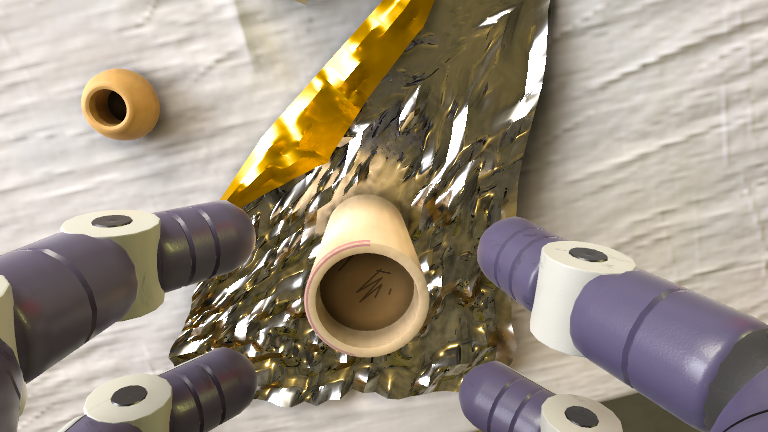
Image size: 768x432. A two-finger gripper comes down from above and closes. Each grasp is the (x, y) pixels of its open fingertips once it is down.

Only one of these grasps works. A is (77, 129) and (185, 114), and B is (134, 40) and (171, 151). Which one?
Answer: A

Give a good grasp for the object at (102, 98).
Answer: [[109, 45], [144, 156]]

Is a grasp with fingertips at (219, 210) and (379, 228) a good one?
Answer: No

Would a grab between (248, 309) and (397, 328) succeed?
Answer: No

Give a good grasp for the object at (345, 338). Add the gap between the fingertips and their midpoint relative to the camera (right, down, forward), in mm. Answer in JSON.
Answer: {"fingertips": [[286, 270], [446, 270]], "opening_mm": 70, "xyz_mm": [-8, 24, 232]}

